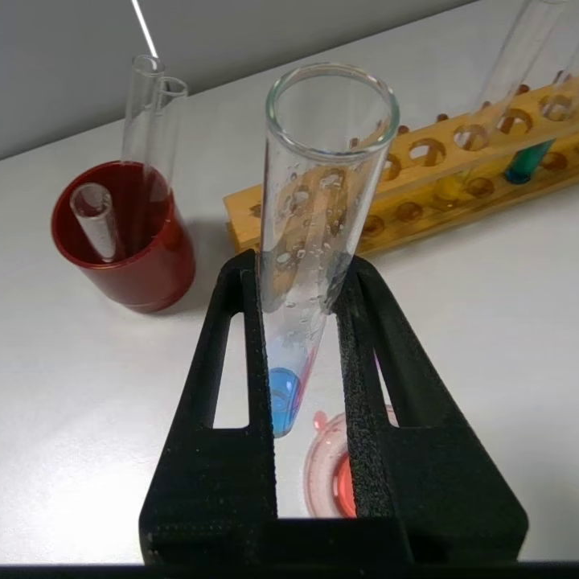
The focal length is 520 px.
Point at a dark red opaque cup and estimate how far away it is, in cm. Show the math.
Position in the image: (144, 280)
Edge pixels: (90, 279), (170, 191)
Size in the image = √((170 - 90)² + (279 - 191)²) = 119 px
Real size ≈ 7.5 cm
Depth = focal length × real size / size in the image = 520 × 7.5 / 119 = 32.8 cm
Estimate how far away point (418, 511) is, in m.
0.068
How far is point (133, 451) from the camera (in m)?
0.357
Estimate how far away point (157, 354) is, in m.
0.384
